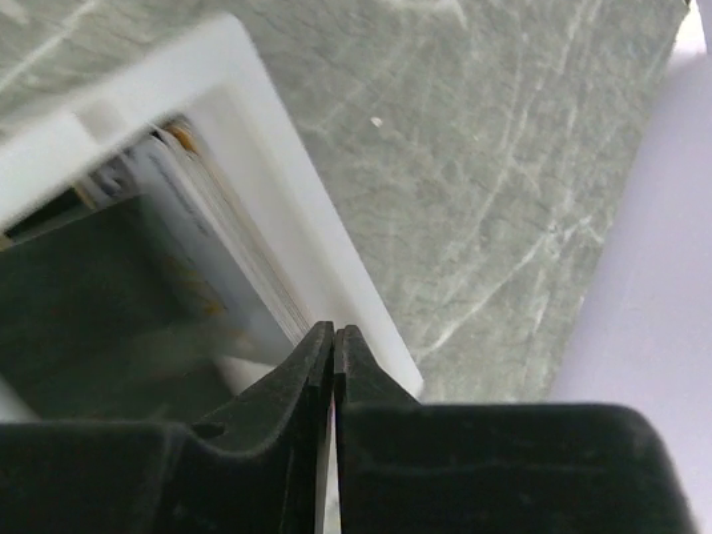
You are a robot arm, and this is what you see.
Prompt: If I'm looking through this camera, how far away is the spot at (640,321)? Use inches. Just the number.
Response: 17.4

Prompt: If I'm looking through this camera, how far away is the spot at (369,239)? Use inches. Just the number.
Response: 9.8

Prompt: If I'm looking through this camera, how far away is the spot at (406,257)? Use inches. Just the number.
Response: 10.6

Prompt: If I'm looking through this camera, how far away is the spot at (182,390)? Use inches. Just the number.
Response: 6.8

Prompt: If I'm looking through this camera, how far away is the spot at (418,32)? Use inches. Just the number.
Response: 9.7

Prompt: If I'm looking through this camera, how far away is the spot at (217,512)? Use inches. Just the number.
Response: 1.6

